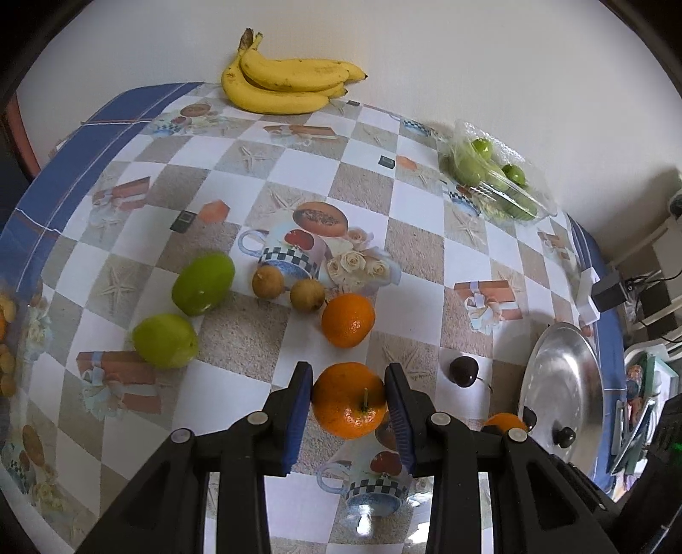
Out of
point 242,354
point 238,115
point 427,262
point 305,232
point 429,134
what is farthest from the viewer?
point 429,134

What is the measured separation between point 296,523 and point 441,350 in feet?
0.621

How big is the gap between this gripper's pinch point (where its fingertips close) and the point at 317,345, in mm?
70

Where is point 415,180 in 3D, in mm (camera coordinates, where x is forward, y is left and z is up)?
(293, -86, 148)

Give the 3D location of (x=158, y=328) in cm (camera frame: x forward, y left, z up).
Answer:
(14.0, 12.3, -1.9)

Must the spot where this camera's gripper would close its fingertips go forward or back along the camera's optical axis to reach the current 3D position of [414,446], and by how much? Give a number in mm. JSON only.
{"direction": "back", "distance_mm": 64}

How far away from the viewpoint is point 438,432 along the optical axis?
6.9 cm

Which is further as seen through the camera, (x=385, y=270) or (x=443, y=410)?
(x=385, y=270)

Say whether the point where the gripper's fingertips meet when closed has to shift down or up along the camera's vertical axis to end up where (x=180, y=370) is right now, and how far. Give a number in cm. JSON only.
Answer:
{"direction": "down", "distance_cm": 1.9}

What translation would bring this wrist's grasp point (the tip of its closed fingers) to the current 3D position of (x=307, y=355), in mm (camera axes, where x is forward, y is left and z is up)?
(63, 28, -7)

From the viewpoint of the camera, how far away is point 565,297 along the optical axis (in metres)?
0.303

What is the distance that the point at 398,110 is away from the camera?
1.179ft

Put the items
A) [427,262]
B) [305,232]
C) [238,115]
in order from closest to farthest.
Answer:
[305,232], [427,262], [238,115]

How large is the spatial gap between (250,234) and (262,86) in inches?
9.76

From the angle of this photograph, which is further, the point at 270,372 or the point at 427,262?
the point at 427,262

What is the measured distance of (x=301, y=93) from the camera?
0.912 ft

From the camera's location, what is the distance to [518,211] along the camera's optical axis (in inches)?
12.08

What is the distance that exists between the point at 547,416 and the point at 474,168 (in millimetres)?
330

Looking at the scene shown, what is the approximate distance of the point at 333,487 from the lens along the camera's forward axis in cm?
15.8

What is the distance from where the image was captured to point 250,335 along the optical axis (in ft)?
0.617

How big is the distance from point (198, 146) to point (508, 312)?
416mm

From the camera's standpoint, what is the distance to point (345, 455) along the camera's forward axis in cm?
17.0

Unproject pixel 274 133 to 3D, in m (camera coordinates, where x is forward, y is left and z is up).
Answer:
(0.275, 0.090, 0.212)

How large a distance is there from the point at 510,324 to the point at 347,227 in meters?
0.206

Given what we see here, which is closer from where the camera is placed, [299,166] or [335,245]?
[335,245]

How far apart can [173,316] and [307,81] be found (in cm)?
33.3

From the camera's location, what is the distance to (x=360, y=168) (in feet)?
0.913
